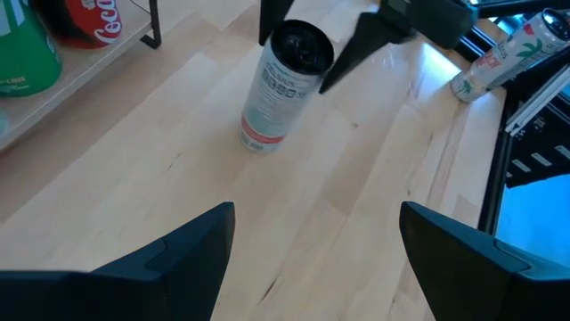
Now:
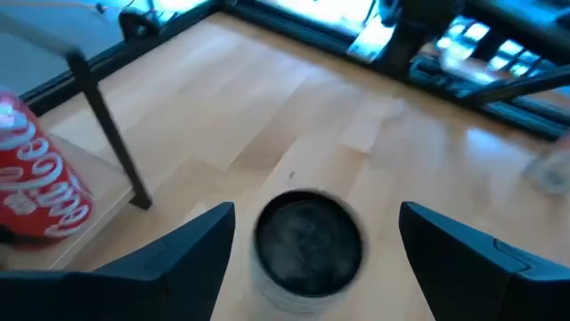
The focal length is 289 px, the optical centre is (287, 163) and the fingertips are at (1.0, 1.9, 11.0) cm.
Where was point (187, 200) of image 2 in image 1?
[189, 48]
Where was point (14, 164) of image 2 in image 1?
out of view
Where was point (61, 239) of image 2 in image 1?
[102, 45]
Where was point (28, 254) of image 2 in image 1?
[79, 52]
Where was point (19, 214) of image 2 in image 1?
[83, 6]
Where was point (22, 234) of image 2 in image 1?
[80, 28]
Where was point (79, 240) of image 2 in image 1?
[111, 53]
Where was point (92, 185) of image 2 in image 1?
[121, 9]
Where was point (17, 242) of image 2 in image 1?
[73, 35]
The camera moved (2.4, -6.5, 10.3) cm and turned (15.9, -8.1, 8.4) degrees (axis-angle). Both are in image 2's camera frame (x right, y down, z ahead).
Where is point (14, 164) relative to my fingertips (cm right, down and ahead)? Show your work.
In image 1: out of view, so can't triangulate
Depth by eye ≈ 16.2 cm
Right of the camera ≈ -15.5 cm
Down from the camera ≈ 0.0 cm
Offset = (right, down, depth) − fingertips = (-15.5, 0.0, 16.2) − (1.0, 1.9, 11.0) = (-16.5, -1.9, 5.2) cm
Between the fingers? no
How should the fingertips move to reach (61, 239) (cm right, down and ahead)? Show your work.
In image 1: (102, 45)
Lens distortion: small
Without the rotation = (102, 45) rotated by (-15.9, 8.1, -8.4) degrees = (156, 157)
Parallax in x = 156 − 61 = 95 px
Pixels from centre = 156 − 287 = -131 px
Depth = (focal length × move right − pixels from centre × move ahead) ÷ parallax = (289 × 2.4 − (-131) × 10.3) ÷ 95 = (693.6 − (-1349.3)) ÷ 95 = 2042.9 ÷ 95 = 21.5 cm
Right of the camera ≈ -17.1 cm
Down from the camera ≈ 5.7 cm
Offset = (right, down, depth) − fingertips = (-17.1, 5.7, 21.5) − (1.0, 1.9, 11.0) = (-18.1, 3.8, 10.5) cm
Between the fingers? no
